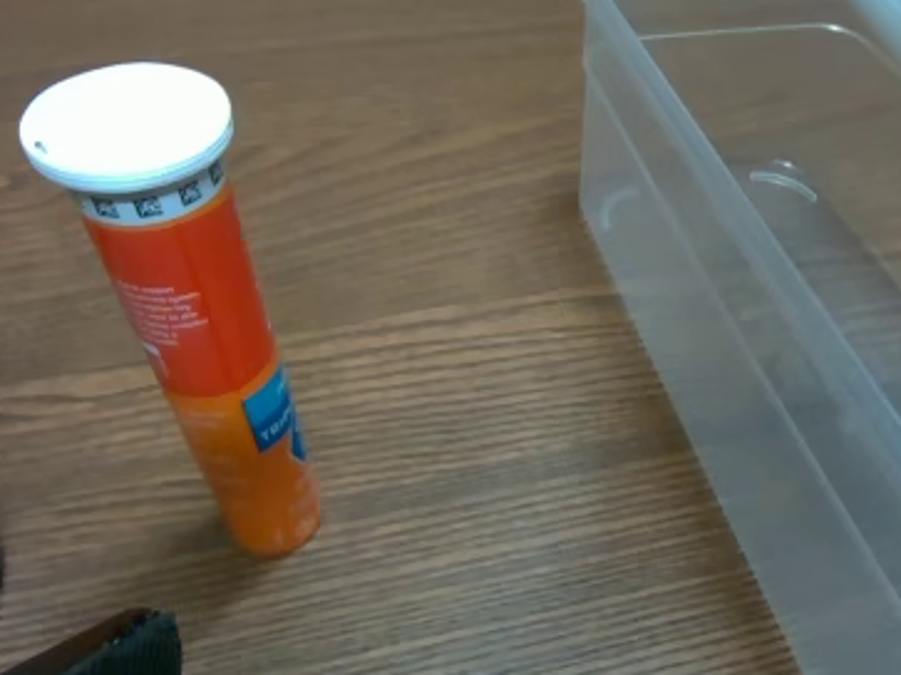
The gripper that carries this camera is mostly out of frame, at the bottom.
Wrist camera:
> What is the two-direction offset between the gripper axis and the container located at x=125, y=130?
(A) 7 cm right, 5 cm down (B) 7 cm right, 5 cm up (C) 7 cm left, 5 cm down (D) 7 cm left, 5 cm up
D
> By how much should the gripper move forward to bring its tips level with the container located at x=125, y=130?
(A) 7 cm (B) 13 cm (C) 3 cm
A
